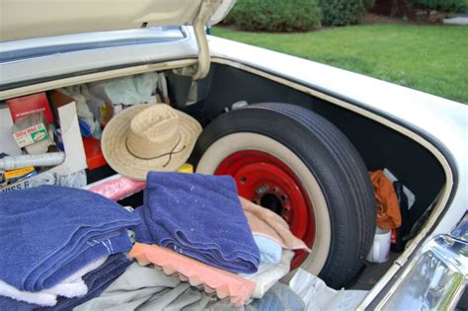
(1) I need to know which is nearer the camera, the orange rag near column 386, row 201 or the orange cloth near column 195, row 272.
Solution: Should be the orange cloth.
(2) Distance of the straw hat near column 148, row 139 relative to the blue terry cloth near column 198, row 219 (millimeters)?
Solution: The distance is about 452mm.
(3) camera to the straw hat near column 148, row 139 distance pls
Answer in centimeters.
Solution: I'd estimate 205.0cm.
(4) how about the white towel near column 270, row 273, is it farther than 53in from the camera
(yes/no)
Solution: yes
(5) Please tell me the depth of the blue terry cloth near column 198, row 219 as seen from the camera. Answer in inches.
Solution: It's roughly 67.2in from the lens.
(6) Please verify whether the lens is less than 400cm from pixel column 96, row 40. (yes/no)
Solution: yes
